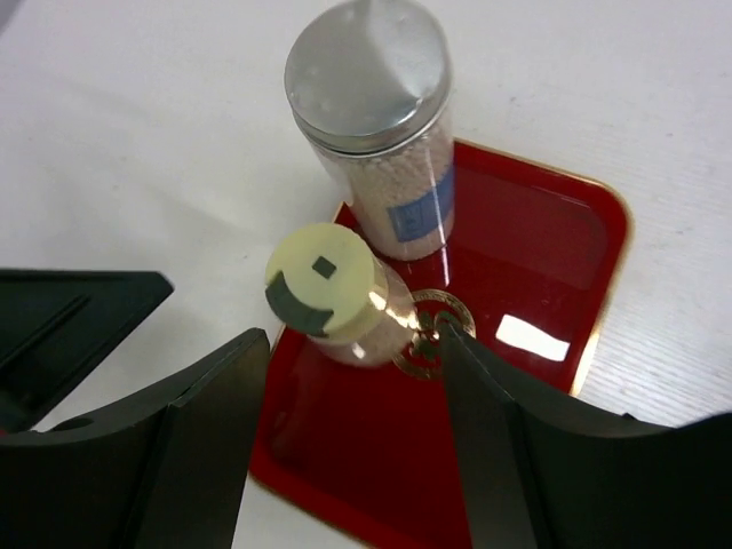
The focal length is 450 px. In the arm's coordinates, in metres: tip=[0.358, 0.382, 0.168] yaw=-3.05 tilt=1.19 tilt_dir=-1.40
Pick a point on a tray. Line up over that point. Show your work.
Tray: at (355, 445)
Spot straight below the gripper: (401, 376)
Error right in the picture ≈ -0.030 m
Error up in the picture ≈ -0.040 m
Picture right, in the arm's axes = (cos(yaw), sin(yaw)) = (cos(-3.05), sin(-3.05)) = (-0.996, -0.091)
Picture up, in the arm's axes = (-sin(yaw), cos(yaw)) = (0.091, -0.996)
Move = error right * picture right + error up * picture up = -0.030 * (-0.996, -0.091) + (-0.040) * (0.091, -0.996) = (0.026, 0.043) m
New position = tip + move = (0.358, 0.382) + (0.026, 0.043) = (0.384, 0.425) m
Length of the move = sqrt(0.026^2 + 0.043^2) = 0.050 m
Lined up before the move (within 0.02 m)? 0.050 >= 0.02, so no
